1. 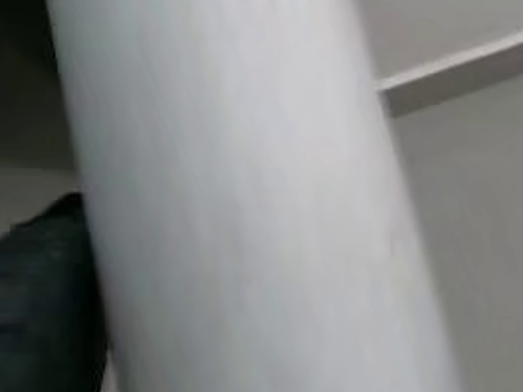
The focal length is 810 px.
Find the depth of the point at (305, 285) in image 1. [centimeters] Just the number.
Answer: 8.0
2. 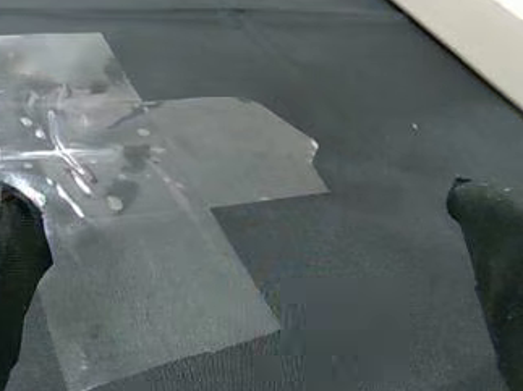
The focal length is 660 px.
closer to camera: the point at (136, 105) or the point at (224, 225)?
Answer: point at (224, 225)
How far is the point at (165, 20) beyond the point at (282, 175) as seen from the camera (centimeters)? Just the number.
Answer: 6.7
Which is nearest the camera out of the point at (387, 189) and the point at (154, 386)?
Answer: point at (154, 386)
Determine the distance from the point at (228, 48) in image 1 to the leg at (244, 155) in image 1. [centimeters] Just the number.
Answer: 1.1
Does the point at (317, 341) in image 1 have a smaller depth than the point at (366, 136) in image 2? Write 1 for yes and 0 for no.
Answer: 1
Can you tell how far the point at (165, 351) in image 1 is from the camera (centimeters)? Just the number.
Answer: 8.1
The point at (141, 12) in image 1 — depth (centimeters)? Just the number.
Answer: 8.3
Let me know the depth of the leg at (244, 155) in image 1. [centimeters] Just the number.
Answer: 8.1
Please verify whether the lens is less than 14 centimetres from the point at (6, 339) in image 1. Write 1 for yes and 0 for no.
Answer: 1
